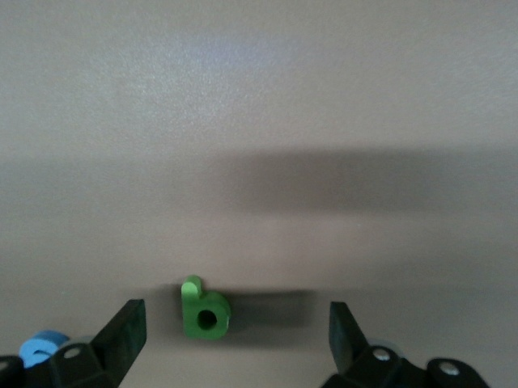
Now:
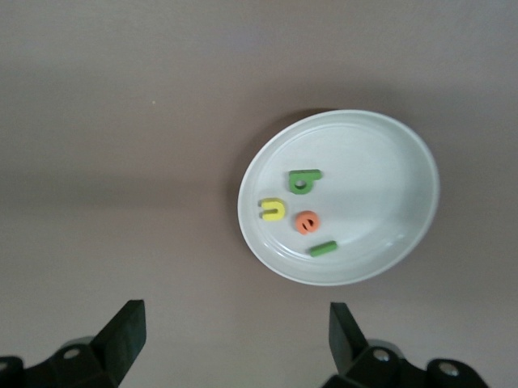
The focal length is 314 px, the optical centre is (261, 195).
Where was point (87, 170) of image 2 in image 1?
[447, 319]
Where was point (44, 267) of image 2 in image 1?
out of view
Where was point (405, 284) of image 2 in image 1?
out of view
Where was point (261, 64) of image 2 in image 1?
out of view
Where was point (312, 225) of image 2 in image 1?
out of view
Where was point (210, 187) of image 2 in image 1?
out of view
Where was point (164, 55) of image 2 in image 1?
out of view
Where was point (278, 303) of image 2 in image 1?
out of view
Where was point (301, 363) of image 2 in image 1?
out of view
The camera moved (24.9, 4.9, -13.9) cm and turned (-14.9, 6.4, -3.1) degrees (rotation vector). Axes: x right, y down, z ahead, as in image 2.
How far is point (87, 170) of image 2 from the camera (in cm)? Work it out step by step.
Match in image 1: (447, 319)
Lens distortion: small
Without the rotation = (447, 319) rotated by (14.9, -6.4, 3.1) degrees = (388, 235)
Parallax in x = 388 − 87 = 301 px
Pixels from centre = 388 − 261 = 127 px
Depth = (focal length × move right − pixels from centre × move ahead) ÷ parallax = (314 × 24.9 − 127 × (-13.9)) ÷ 301 = (7818.6 − (-1765.3)) ÷ 301 = 9583.9 ÷ 301 = 31.8 cm
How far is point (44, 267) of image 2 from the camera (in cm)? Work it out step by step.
Match in image 1: out of view, so can't triangulate
Depth ≈ 37.0 cm
